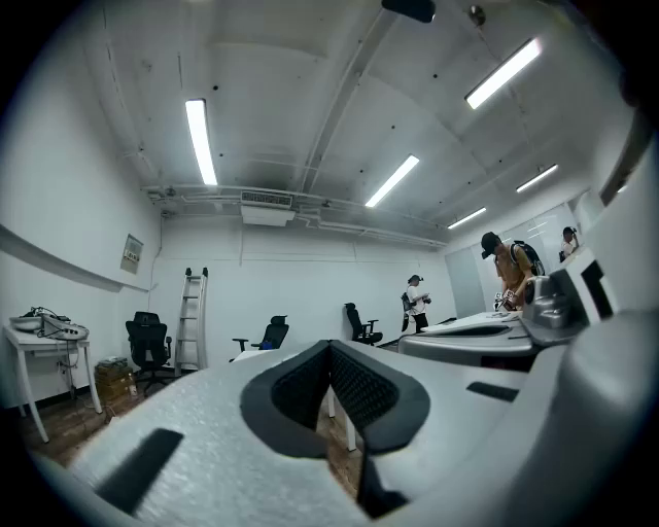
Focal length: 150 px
In camera coordinates, point [315, 307] has a depth of 3.16 meters.
The camera sees point [432, 309] at a depth of 4.53 meters.
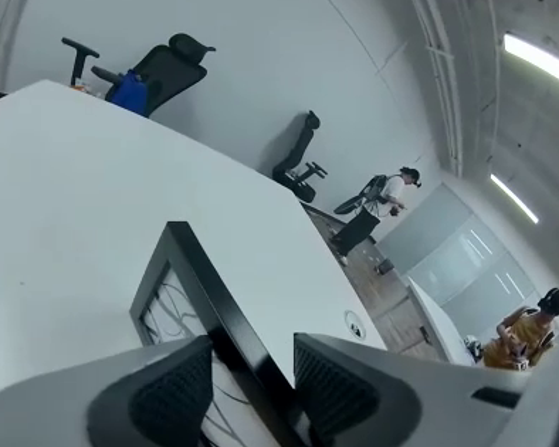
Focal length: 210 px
In camera coordinates, point [341, 74] has a depth of 2.17 meters.
The camera sees point [314, 40] at a depth of 1.78 meters.
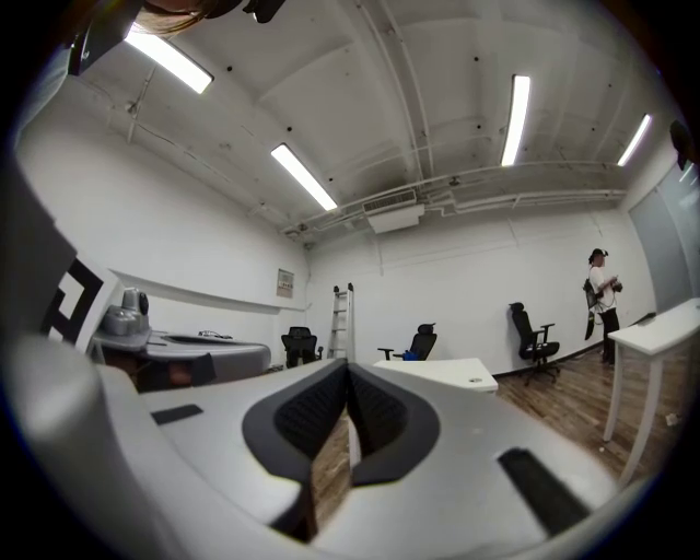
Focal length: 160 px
In camera coordinates, point [259, 270] has a depth of 2.75 meters.
The camera sees point [353, 253] at a depth of 3.59 meters.
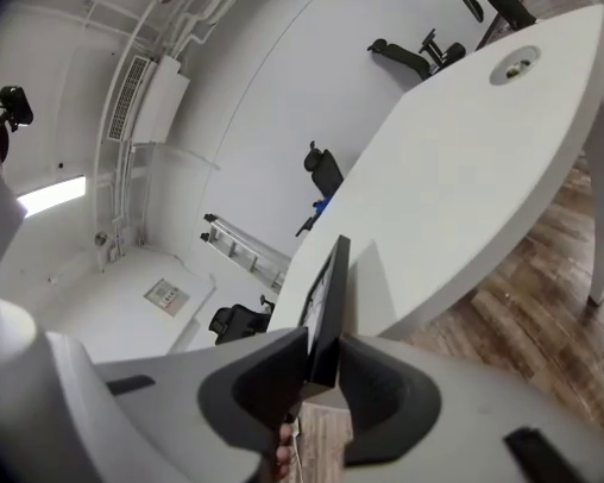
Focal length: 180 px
In camera coordinates, point [450, 99] has a depth of 0.17 meters.
The camera sees point [247, 163] at a depth of 2.13 meters.
